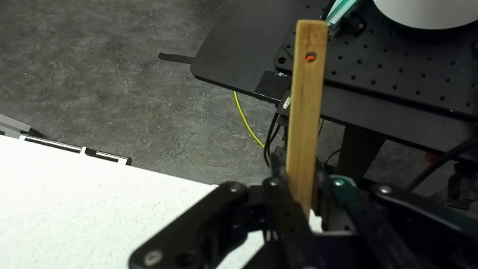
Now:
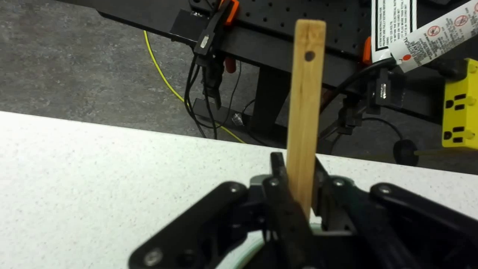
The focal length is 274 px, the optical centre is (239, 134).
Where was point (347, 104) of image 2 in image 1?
[460, 171]
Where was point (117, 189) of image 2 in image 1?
hidden
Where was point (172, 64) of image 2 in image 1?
[256, 112]
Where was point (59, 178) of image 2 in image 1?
[144, 228]
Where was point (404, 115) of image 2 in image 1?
out of view
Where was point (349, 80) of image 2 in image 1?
[464, 146]
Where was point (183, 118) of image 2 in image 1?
[263, 165]
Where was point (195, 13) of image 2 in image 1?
[279, 73]
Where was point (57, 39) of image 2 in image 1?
[162, 91]
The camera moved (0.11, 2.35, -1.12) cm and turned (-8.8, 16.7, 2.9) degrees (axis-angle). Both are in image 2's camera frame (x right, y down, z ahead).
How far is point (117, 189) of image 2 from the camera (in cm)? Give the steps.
Same point in image 1: hidden, so can't triangulate
Depth ≈ 31.0 cm
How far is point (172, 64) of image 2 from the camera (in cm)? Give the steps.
Same point in image 1: (256, 112)
Lens distortion: small
Without the rotation = (256, 112) rotated by (8.8, -16.7, -2.9) degrees = (172, 69)
Shift in y = 69 - 64 = 5 px, too small to triangulate
Depth ≈ 123.8 cm
